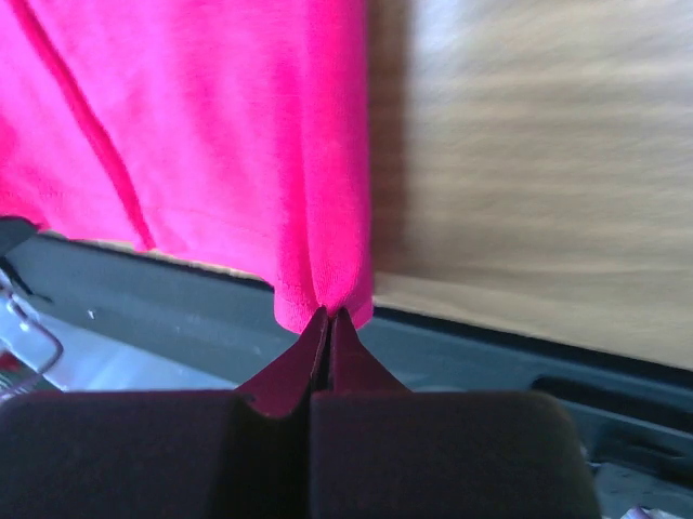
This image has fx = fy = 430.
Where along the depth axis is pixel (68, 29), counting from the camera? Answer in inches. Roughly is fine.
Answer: 5 in.
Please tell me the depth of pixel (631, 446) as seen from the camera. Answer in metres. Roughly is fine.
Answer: 0.16 m.
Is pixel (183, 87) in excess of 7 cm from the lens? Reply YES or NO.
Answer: YES.
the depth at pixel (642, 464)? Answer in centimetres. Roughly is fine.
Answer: 17 cm.
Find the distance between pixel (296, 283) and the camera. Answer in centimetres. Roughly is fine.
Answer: 14 cm.
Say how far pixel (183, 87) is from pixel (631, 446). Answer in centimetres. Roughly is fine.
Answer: 21 cm.
